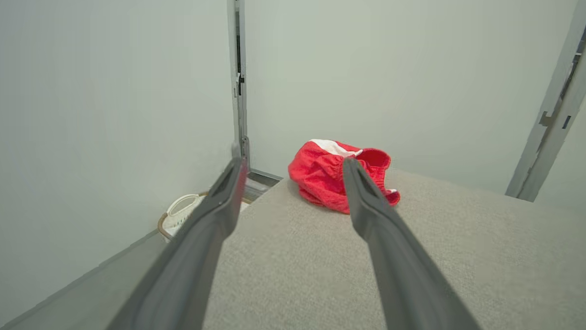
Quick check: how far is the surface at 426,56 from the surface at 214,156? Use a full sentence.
Between the surface at 426,56 and the surface at 214,156, the distance is 76.9 centimeters.

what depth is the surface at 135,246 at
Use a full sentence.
The distance between the lens and the surface at 135,246 is 67.9 centimeters.

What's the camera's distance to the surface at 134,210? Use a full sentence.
Along the camera's viewing axis, the surface at 134,210 is 65.6 centimeters out.

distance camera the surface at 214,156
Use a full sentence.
The range from the camera to the surface at 214,156 is 89.1 centimeters.

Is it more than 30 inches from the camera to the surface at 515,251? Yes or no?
No.

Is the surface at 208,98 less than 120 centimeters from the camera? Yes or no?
Yes.

